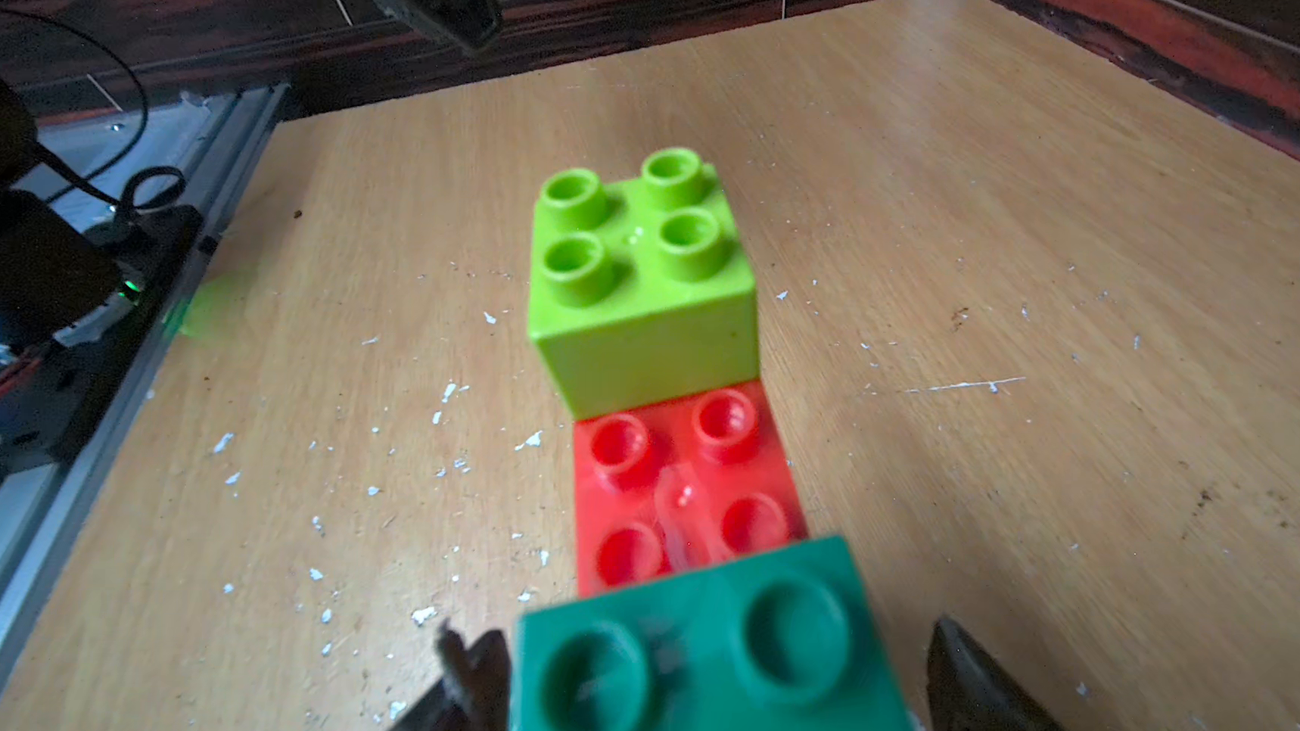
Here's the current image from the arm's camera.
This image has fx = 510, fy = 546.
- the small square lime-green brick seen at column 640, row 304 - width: 1.2 in.
